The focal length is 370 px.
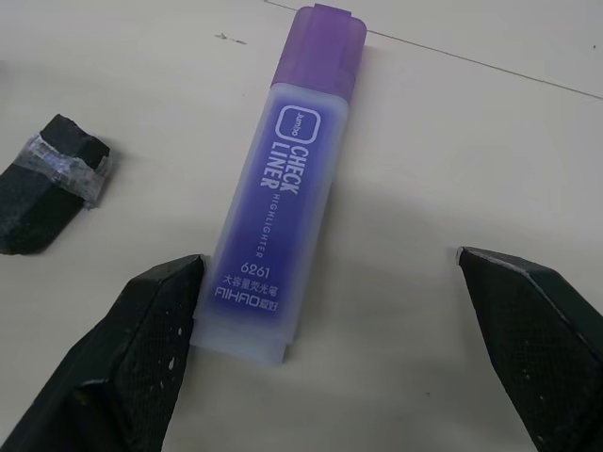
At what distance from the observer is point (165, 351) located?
7.2 cm

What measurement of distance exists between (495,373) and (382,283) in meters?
0.035

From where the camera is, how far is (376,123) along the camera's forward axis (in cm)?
12.1

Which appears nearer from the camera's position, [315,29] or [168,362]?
[168,362]

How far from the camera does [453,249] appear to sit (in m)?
0.106

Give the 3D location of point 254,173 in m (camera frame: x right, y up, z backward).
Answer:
(-0.011, 0.013, -0.095)

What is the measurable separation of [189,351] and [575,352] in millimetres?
80

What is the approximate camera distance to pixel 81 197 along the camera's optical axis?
104mm

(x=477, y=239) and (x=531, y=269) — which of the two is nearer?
(x=531, y=269)

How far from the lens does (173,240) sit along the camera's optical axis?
0.343 ft

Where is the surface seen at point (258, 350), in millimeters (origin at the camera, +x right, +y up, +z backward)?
(-9, -29, -85)

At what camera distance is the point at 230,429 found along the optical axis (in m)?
0.087

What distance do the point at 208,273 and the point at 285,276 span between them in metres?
0.019

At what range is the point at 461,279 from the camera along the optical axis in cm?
10.3

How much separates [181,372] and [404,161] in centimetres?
8.6

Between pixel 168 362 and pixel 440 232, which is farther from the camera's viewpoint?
pixel 440 232

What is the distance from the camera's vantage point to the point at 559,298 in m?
0.067

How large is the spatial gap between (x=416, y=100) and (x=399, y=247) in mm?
55

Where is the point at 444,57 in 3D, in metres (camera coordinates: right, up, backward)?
(0.054, 0.062, -0.135)

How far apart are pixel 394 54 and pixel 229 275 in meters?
0.101

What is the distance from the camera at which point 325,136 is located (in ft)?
0.328
